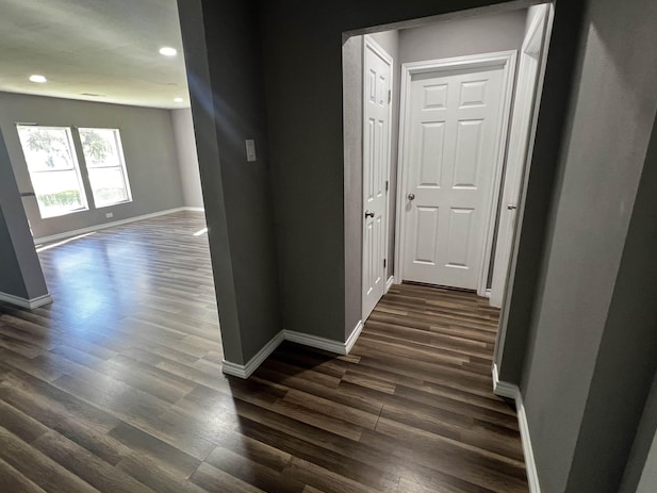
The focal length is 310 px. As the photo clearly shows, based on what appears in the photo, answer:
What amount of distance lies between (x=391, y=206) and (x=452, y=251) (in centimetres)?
77

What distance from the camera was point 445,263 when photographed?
3.18 meters

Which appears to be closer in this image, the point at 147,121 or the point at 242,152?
the point at 242,152

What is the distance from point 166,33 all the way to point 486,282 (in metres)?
3.61

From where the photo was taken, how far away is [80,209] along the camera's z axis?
19.8 feet

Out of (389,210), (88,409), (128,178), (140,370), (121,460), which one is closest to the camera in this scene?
(121,460)

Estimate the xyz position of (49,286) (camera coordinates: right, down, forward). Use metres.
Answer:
(-3.14, 0.45, 3.53)

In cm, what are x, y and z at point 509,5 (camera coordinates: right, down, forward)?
(80, -106, 137)

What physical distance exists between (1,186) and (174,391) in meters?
2.51

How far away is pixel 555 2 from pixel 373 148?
1274 mm

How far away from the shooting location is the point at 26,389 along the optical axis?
1954 mm

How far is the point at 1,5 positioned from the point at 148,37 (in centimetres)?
92

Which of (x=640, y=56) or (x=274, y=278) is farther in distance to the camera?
(x=274, y=278)

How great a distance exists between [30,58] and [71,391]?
3377 mm

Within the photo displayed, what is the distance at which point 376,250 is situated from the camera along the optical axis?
108 inches

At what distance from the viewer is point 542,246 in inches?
60.7

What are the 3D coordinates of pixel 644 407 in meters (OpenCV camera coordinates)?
(0.83, 0.42, 0.82)

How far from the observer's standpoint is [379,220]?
9.00ft

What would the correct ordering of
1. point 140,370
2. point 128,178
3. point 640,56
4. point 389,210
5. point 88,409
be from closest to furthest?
point 640,56 → point 88,409 → point 140,370 → point 389,210 → point 128,178

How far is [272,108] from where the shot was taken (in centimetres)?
191

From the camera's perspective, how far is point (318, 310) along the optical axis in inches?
87.8

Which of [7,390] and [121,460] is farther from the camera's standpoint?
[7,390]

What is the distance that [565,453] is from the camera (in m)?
1.01
